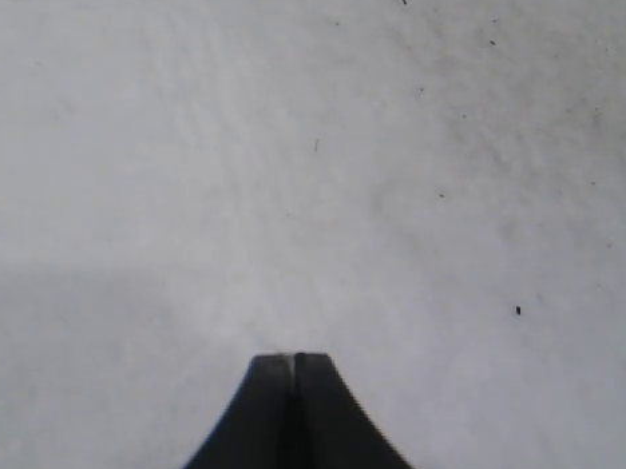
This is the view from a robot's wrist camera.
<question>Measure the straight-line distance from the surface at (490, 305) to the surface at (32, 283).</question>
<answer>5.6 inches or so.</answer>
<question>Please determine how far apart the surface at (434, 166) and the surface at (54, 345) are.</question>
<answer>Roughly 5.8 inches in a straight line.</answer>
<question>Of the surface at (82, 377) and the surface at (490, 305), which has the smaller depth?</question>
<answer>The surface at (82, 377) is nearer.</answer>
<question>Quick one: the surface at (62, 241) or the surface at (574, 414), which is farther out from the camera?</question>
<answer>It would be the surface at (574, 414).</answer>
